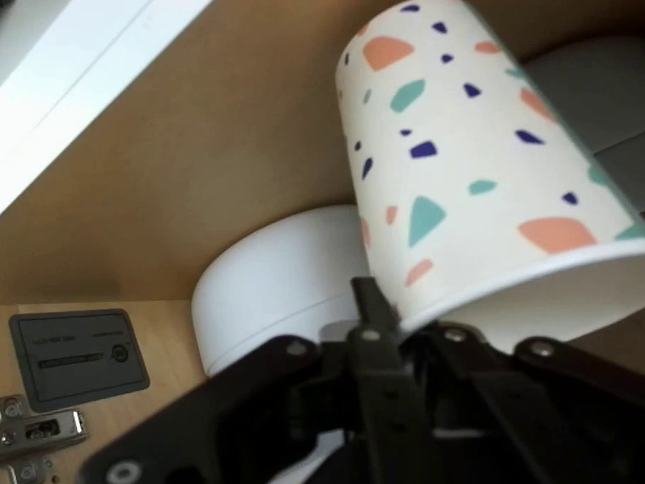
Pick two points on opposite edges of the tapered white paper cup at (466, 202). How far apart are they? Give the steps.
Physical size ≈ 13.7 cm
Endpoints: (340, 59), (582, 333)
Size in pixels = √((582 − 340)² + (333 − 59)²) = 366 px
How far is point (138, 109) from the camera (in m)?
0.205
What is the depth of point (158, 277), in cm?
36.2
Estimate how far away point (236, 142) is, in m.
0.253
